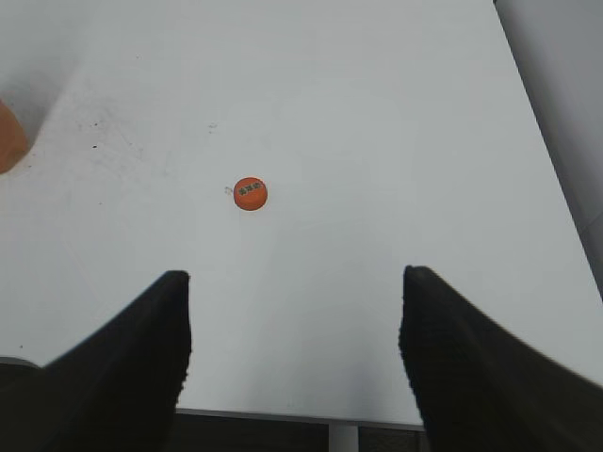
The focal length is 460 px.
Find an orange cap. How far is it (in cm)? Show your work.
Position in the image: (250, 188)
Opposite edges: (234, 193), (267, 193)
Span in pixels = 267 - 234 = 33 px
True span ~ 2.8 cm
Depth = focal length * true span / span in pixels = 460 * 2.8 / 33 = 39.0 cm
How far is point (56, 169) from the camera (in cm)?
40.9
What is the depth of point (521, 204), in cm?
42.9
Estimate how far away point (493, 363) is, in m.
0.077
